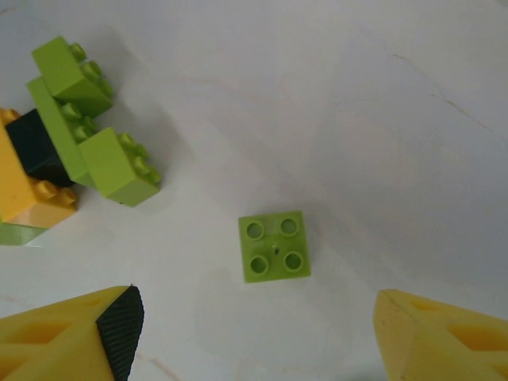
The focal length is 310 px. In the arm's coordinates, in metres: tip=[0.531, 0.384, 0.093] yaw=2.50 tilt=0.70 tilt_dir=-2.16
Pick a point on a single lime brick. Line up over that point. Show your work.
Single lime brick: pixel (274, 246)
Spot straight below the gripper: (262, 286)
Gap right in the picture: about 0.006 m
Gap up in the picture: about 0.020 m
Picture right, in the arm's axes = (cos(yaw), sin(yaw)) = (cos(2.50), sin(2.50)) = (-0.801, 0.598)
Picture up, in the arm's axes = (-sin(yaw), cos(yaw)) = (-0.598, -0.801)
Move = gap right * picture right + gap up * picture up = 0.006 * (-0.801, 0.598) + 0.020 * (-0.598, -0.801) = (-0.017, -0.012) m
New position = tip + move = (0.531, 0.384) + (-0.017, -0.012) = (0.514, 0.372) m
Length of the move = sqrt((-0.017)^2 + (-0.012)^2) = 0.021 m
Lined up before moving (within 0.02 m)? 0.021 >= 0.02, so no
